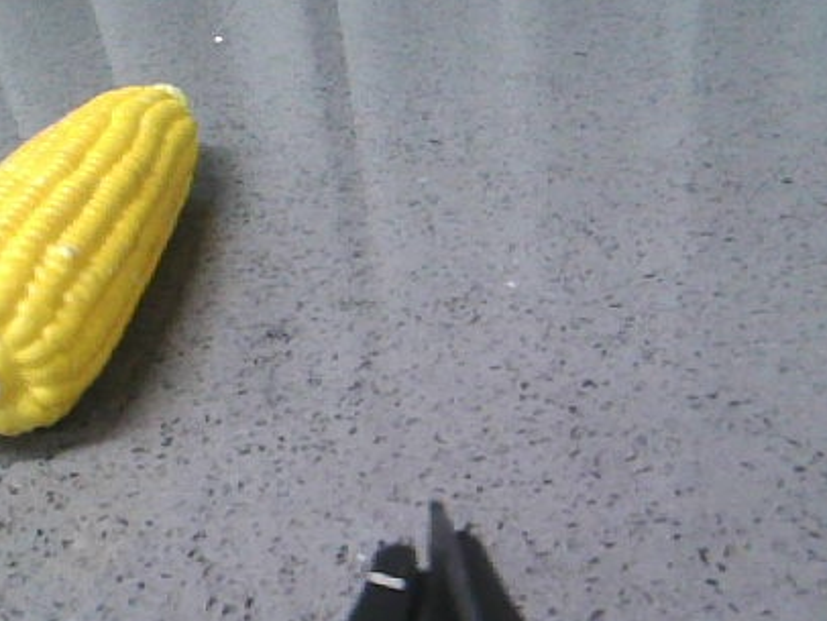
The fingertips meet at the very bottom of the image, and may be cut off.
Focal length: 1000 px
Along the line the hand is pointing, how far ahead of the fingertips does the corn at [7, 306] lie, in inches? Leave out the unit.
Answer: 4.4
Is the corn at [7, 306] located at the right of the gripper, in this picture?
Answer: No
